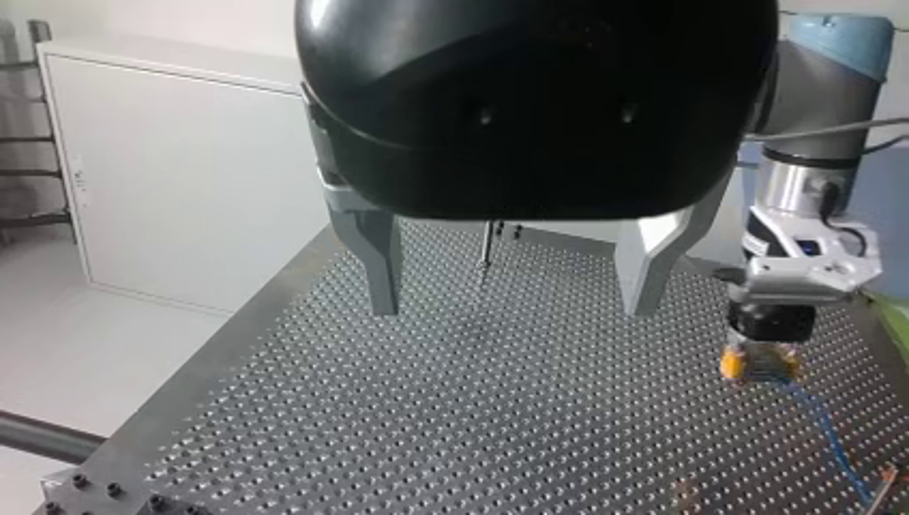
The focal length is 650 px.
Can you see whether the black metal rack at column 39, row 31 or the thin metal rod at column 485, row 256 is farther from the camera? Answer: The black metal rack
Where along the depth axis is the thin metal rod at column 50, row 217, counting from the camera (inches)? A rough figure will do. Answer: 87 inches
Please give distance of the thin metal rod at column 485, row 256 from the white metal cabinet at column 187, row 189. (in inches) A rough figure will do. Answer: 45 inches
